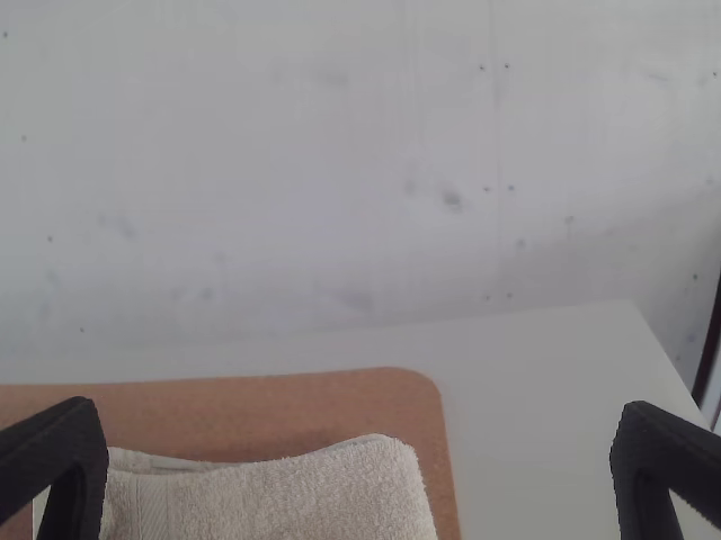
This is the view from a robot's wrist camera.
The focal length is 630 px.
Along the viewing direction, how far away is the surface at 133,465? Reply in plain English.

Its depth is about 368 millimetres.

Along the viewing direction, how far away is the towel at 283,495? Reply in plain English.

Its depth is about 339 millimetres.

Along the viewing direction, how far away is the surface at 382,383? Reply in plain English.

Its depth is about 427 millimetres.

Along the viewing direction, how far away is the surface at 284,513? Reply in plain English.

Its depth is about 329 millimetres.

